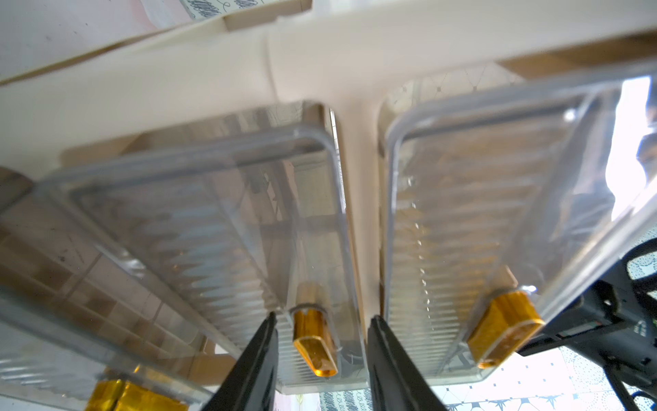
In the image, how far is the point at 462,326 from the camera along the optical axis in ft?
0.358

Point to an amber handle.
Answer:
[315, 341]

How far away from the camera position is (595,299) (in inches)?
6.14

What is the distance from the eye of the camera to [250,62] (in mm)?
46

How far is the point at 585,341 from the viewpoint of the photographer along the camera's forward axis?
0.562ft

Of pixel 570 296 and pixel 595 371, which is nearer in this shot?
pixel 570 296

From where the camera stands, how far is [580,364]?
48.6 cm

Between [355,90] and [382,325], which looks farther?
[382,325]

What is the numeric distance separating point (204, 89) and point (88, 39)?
0.205 meters

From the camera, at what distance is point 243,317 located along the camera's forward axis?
0.101 m

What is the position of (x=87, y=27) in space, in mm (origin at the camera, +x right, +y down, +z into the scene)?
(-172, -117, 166)

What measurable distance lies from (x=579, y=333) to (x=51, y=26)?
408 millimetres

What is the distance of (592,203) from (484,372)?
13.4cm

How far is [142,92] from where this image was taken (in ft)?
0.160

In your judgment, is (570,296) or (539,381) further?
(539,381)

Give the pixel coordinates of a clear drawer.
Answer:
(213, 220)

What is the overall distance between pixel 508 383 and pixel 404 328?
2.077 feet

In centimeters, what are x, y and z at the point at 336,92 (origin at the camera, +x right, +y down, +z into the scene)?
(0.3, -2.1, 4.8)

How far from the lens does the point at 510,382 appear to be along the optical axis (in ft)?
1.666
